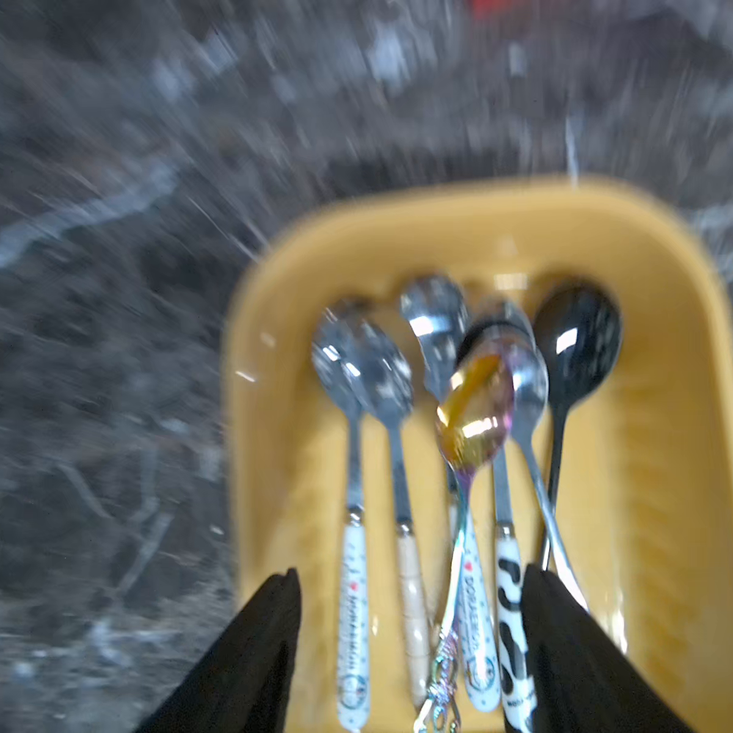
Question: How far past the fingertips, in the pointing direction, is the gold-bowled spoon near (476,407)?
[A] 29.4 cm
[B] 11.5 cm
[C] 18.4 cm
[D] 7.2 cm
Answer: D

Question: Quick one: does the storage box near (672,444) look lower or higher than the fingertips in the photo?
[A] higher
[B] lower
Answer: A

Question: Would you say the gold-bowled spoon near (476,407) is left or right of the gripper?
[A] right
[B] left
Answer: A

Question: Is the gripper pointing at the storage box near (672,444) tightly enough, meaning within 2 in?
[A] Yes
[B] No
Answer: B

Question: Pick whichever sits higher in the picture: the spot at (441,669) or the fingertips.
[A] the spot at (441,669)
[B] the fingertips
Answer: B

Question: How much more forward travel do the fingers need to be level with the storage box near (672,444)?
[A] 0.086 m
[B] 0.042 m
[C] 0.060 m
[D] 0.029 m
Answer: C

